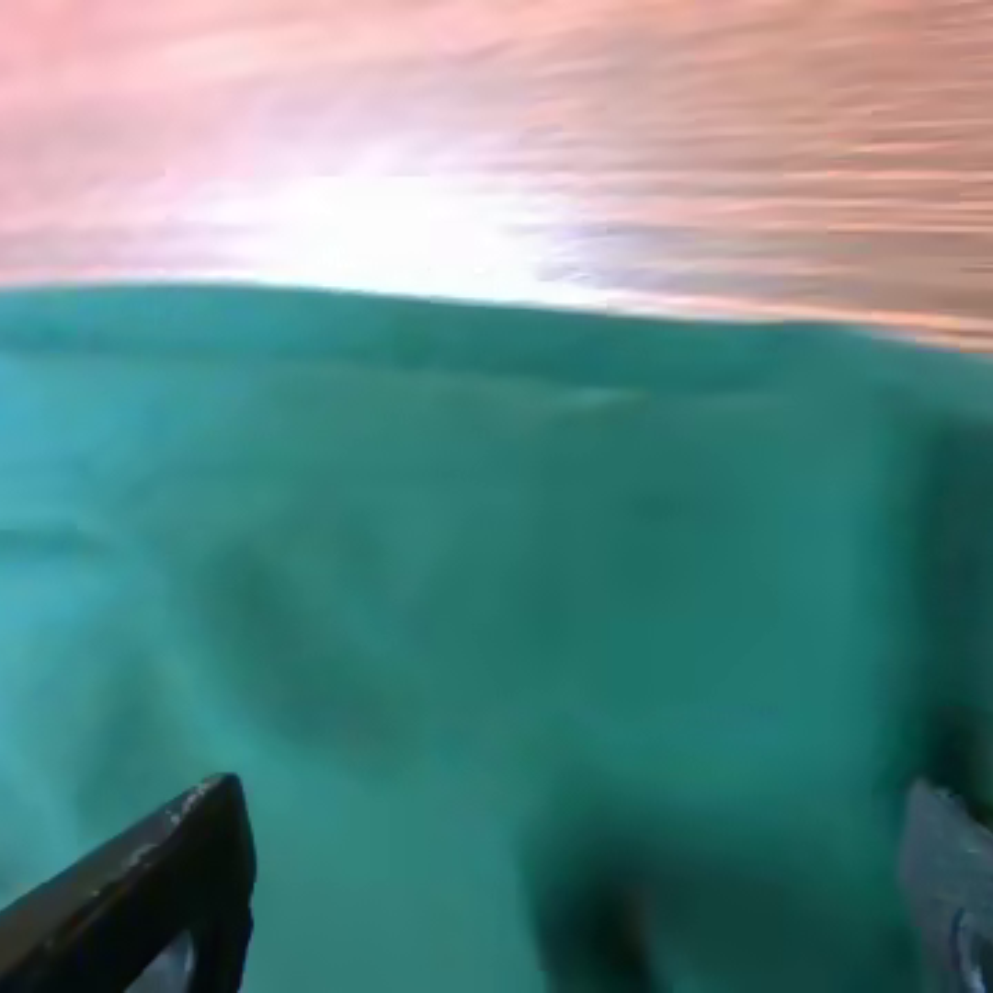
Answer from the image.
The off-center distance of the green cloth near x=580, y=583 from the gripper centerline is 0.004m to the left.
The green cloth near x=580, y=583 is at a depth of 0.173m.
